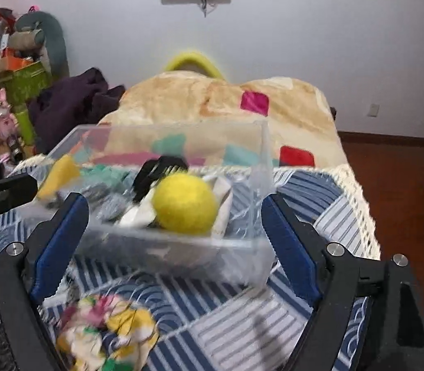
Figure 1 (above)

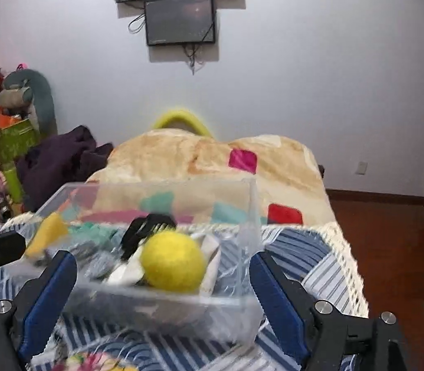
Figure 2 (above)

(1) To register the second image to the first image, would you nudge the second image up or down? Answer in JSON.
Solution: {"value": "up"}
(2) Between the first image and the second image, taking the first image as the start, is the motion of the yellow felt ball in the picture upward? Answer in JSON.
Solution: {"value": "no"}
